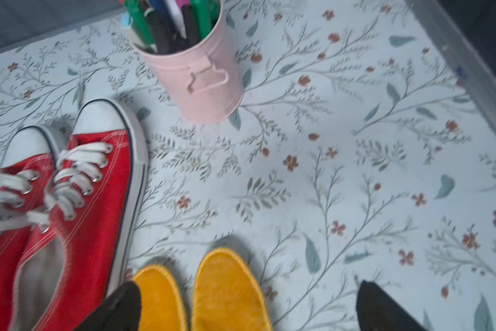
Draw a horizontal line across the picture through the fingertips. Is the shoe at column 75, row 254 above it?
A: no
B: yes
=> B: yes
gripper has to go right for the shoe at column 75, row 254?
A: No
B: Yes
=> A: No
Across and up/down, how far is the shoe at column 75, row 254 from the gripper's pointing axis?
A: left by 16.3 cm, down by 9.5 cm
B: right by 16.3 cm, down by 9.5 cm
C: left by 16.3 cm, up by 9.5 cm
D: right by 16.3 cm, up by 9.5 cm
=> A: left by 16.3 cm, down by 9.5 cm
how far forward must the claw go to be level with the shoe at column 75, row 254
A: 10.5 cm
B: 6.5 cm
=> A: 10.5 cm
